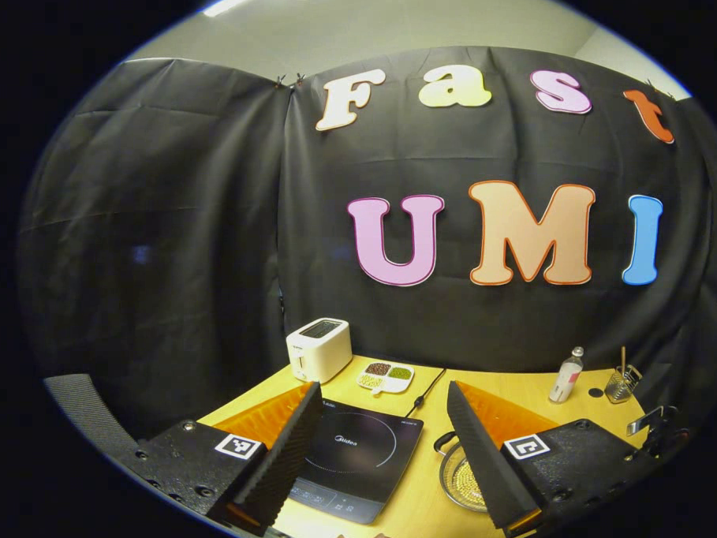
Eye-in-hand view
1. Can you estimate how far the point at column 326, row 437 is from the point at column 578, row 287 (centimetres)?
72.8 cm
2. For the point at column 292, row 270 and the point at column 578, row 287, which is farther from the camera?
the point at column 292, row 270
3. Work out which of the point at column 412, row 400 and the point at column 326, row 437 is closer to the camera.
the point at column 326, row 437
